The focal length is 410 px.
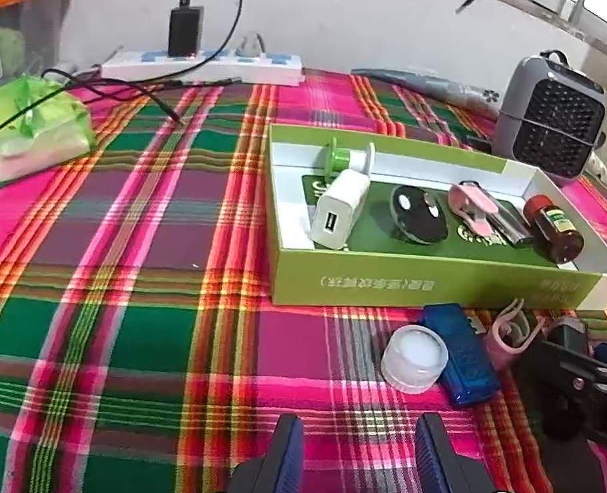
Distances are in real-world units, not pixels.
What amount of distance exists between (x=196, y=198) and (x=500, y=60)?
2.288 ft

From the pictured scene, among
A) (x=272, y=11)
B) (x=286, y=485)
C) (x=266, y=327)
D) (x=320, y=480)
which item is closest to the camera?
(x=286, y=485)

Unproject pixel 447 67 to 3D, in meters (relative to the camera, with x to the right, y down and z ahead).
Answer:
(0.254, -0.346, 0.688)

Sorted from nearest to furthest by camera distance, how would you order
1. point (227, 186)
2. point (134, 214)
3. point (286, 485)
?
point (286, 485) → point (134, 214) → point (227, 186)

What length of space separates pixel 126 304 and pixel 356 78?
0.49 meters

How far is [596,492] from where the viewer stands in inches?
5.07

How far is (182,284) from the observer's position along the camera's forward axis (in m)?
0.20

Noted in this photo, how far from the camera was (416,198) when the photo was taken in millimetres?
254

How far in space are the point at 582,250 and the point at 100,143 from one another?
0.40 meters

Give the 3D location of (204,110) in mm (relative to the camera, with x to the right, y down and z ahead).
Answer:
(-98, -135, 384)

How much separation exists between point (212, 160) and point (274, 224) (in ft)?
0.42

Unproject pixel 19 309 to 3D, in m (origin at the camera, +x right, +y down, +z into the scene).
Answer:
(-0.149, 0.024, 0.175)

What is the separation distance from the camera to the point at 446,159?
0.31 metres

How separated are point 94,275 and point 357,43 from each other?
2.019 feet

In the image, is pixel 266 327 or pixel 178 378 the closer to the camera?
pixel 178 378

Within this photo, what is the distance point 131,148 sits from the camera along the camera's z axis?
0.31 metres

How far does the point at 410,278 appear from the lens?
193mm

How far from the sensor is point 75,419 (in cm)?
13.7

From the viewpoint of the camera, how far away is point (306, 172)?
30.2 centimetres

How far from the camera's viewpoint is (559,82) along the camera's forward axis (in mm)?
321

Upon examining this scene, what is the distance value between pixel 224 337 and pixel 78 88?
433 mm

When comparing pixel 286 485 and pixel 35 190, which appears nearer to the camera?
pixel 286 485

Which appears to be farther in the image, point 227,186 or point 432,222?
point 227,186
